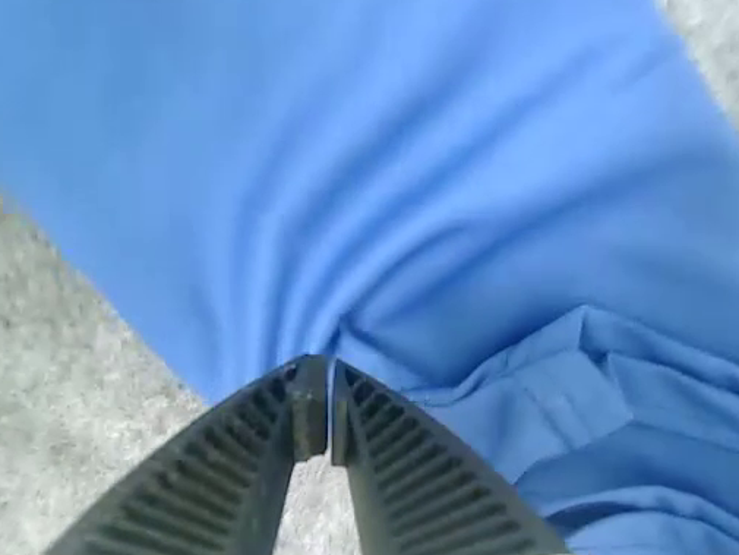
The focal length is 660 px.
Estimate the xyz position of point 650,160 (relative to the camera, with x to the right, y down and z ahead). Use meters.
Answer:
(0.074, -0.031, 0.175)

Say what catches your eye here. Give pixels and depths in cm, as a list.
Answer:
- blue shirt [369,158]: 17.1 cm

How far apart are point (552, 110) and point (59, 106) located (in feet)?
0.413

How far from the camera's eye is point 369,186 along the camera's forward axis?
171mm

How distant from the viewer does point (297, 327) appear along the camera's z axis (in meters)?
0.168

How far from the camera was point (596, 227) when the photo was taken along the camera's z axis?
177 millimetres

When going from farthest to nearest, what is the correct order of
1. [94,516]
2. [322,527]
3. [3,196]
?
[322,527], [3,196], [94,516]

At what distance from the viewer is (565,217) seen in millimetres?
176

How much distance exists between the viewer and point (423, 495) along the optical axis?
9.4 cm

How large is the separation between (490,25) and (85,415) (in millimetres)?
149

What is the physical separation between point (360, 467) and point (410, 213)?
0.271ft

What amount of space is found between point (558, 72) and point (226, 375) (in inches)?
4.70

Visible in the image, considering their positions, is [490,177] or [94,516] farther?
[490,177]

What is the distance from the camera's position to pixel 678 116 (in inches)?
6.87

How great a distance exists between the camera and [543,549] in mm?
84

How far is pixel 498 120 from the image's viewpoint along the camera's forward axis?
0.563 feet

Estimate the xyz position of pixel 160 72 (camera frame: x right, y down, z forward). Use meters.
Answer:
(-0.053, -0.051, 0.165)

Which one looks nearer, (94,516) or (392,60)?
(94,516)
